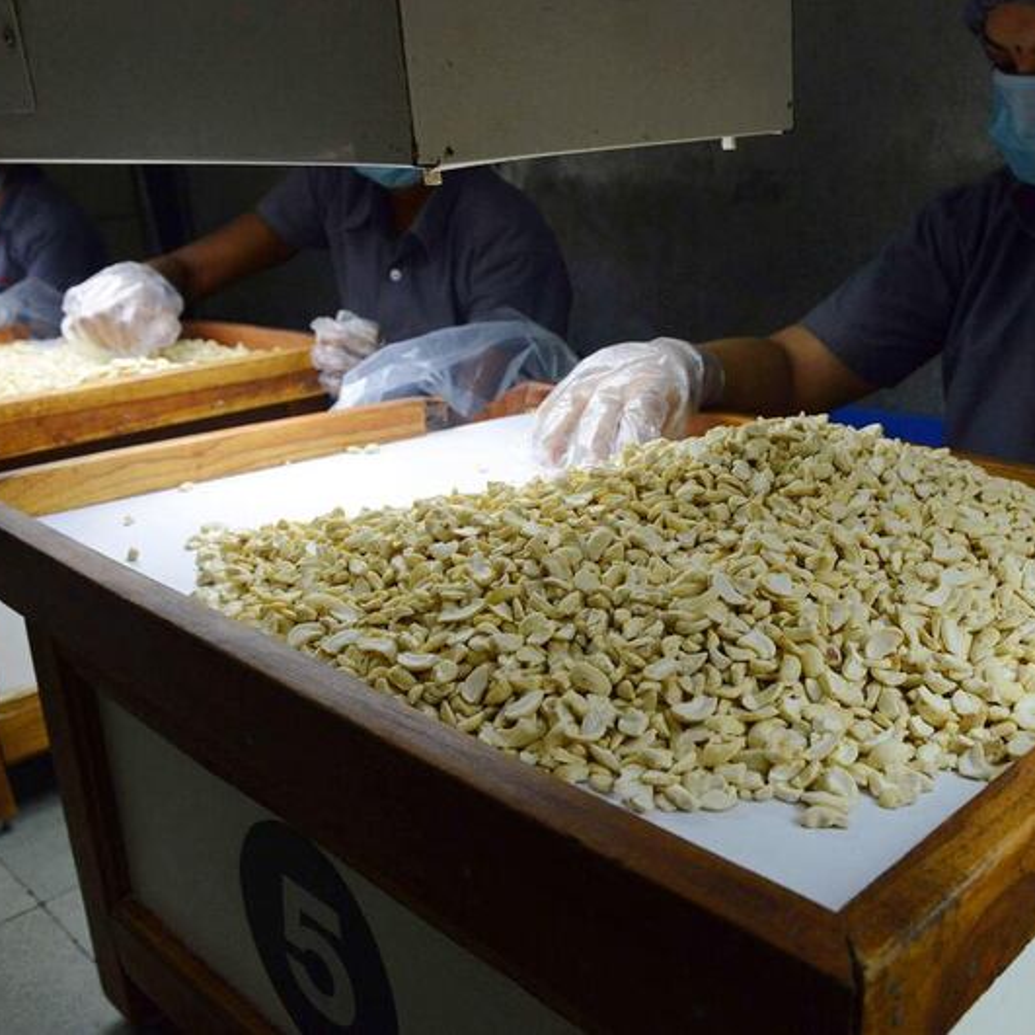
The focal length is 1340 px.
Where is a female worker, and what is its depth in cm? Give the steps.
Location: (369, 256)
Endpoints: (69, 299), (552, 240)
Size in pixels = sqrt((552 - 69)^2 + (299 - 240)^2) = 487 px
Physical size ≈ 64.5 cm
Distance from the camera = focal length * physical size / size in pixels = 1340 * 64.5 / 487 = 177.5 cm
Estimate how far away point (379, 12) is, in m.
0.590
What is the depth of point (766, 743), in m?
0.678
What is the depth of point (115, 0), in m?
0.694
